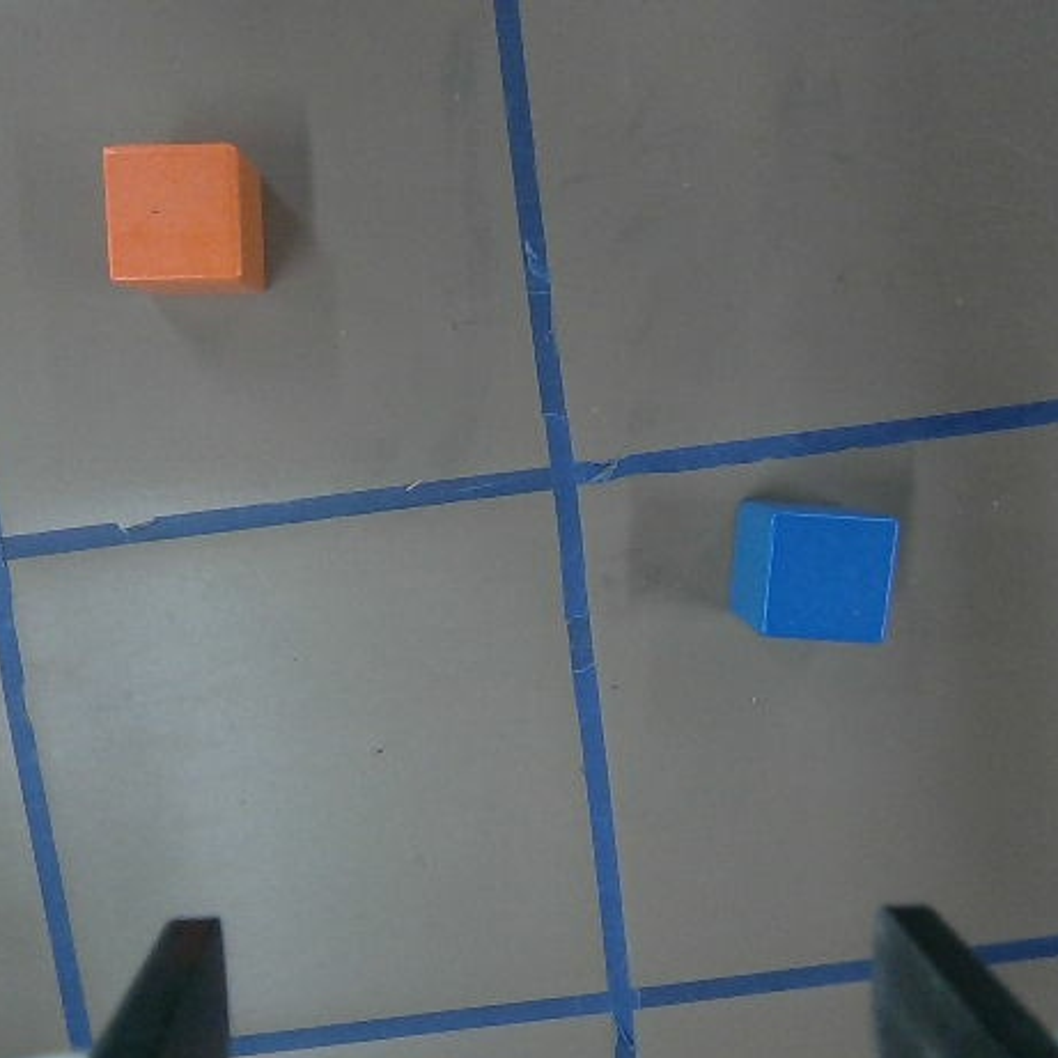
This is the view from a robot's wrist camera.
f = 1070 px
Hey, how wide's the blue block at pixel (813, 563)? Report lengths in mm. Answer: Roughly 59 millimetres.
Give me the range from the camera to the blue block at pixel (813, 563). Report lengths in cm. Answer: It's roughly 40.2 centimetres from the lens.
